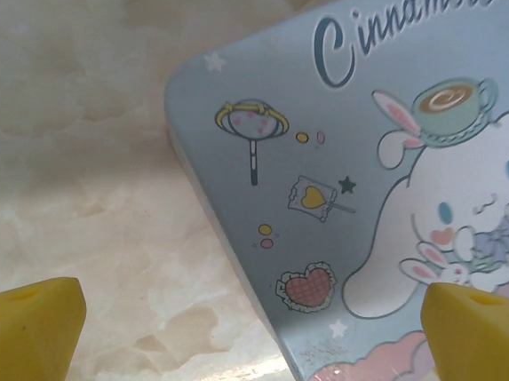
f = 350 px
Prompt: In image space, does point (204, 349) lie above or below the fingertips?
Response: below

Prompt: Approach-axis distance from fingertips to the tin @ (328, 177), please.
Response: 30 mm

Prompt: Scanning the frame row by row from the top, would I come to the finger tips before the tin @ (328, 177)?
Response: no

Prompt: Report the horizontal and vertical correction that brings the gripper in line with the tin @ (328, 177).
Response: 24 mm to the right; 21 mm up

